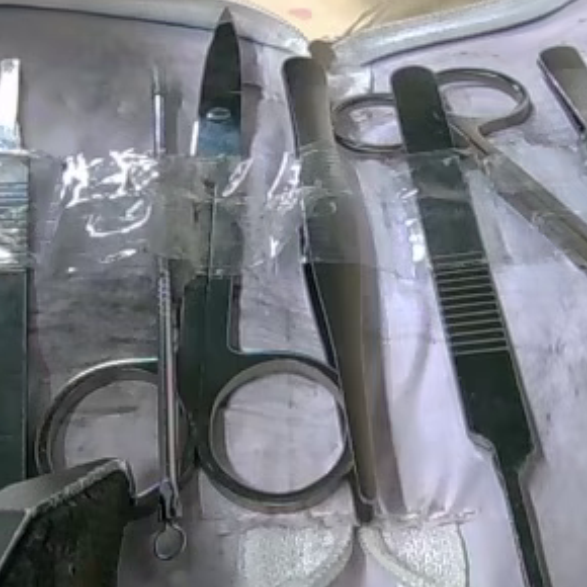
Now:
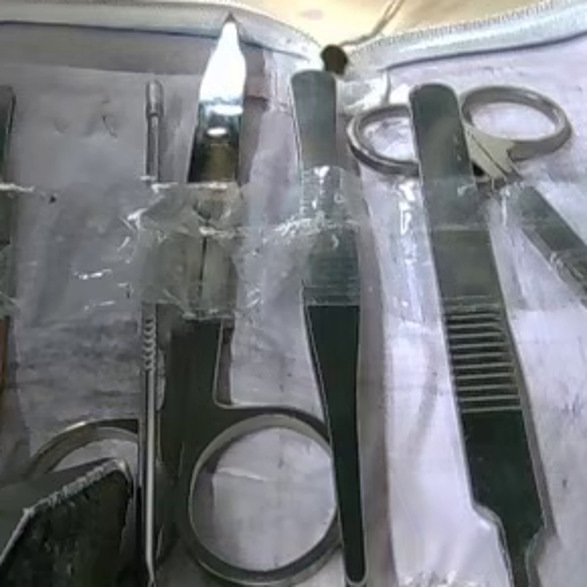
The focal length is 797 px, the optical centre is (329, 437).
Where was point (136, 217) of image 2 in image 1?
[147, 184]
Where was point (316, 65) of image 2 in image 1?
[305, 55]
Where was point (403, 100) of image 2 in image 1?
[385, 87]
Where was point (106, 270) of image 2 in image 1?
[120, 229]
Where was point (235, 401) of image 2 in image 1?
[246, 349]
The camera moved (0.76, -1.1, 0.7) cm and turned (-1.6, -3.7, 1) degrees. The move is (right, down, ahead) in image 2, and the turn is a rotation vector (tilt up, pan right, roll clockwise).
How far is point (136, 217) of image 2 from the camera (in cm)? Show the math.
Match in image 1: (147, 184)
Lens distortion: small
Corrected for the turn = (147, 184) rotated by (1.6, 3.7, -1) degrees = (194, 165)
Disparity in x = 194 - 136 = 58 px
Pixels from centre = 194 - 329 = -135 px
Depth = (focal length * move right - pixels from centre * move ahead) / disparity = (797 * 0.76 - (-135) * 0.7) / 58 = (605.72 - (-94.5)) / 58 = 700.22 / 58 = 12.1 cm
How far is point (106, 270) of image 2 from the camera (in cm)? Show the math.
Match in image 1: (120, 229)
Lens distortion: small
Corrected for the turn = (120, 229) rotated by (1.6, 3.7, -1) degrees = (169, 212)
Disparity in x = 169 - 106 = 63 px
Pixels from centre = 169 - 329 = -160 px
Depth = (focal length * move right - pixels from centre * move ahead) / disparity = (797 * 0.76 - (-160) * 0.7) / 63 = (605.72 - (-112)) / 63 = 717.72 / 63 = 11.4 cm
